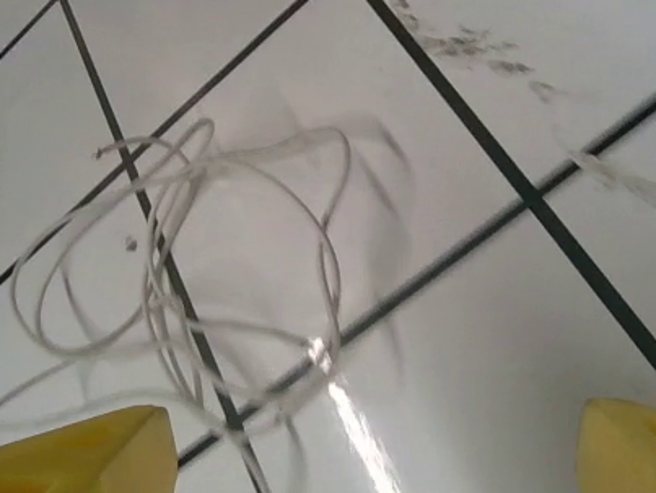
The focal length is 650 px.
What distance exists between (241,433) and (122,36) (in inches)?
6.11

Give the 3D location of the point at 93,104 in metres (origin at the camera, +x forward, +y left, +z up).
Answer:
(0.243, 0.088, 0.053)

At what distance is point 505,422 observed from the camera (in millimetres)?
145

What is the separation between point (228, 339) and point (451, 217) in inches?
2.90

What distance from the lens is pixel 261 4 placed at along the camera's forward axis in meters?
0.210

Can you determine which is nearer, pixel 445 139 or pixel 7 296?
pixel 445 139

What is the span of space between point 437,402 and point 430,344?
14 mm

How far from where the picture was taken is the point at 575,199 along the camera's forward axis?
146mm

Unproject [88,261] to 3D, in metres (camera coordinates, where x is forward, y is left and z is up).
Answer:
(0.225, 0.082, -0.005)

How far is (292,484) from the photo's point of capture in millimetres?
169

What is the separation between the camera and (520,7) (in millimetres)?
163

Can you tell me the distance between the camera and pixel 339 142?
183 millimetres

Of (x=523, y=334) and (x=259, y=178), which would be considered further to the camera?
(x=259, y=178)

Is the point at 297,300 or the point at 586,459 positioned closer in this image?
the point at 586,459

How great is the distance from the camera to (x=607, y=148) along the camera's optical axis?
0.474 feet

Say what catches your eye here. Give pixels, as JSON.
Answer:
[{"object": "pale cable", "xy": [191, 275]}]

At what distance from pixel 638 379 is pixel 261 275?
0.102 meters

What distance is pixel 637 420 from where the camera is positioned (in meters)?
0.081
